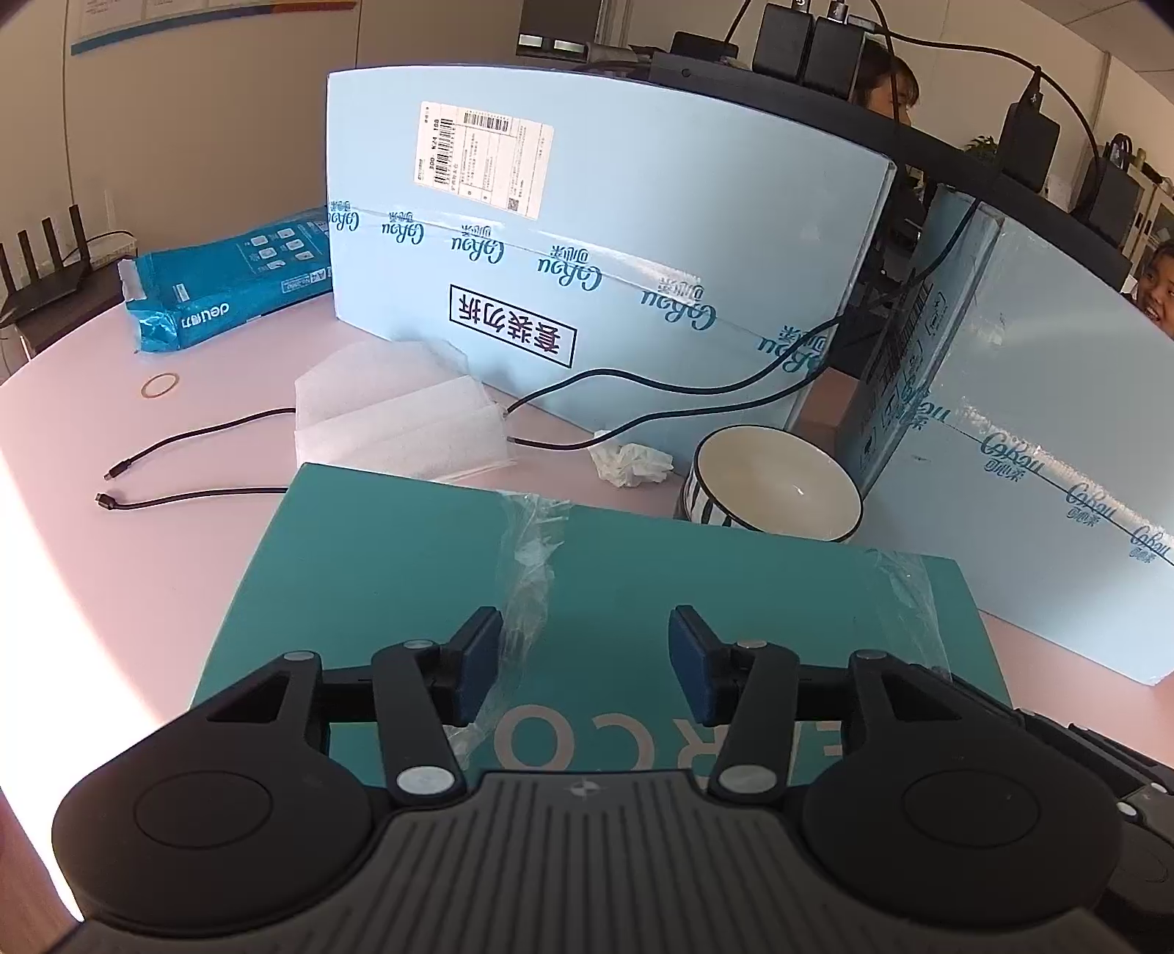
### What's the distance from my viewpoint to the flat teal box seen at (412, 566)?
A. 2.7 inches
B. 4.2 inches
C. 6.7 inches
C

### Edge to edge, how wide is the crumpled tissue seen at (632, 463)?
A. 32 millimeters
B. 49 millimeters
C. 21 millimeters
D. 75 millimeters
A

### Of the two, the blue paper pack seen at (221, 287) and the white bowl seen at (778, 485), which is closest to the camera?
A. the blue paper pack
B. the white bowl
B

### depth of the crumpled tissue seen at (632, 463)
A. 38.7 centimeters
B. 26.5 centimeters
A

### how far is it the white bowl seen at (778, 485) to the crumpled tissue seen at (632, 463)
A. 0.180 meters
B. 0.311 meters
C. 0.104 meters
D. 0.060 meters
C

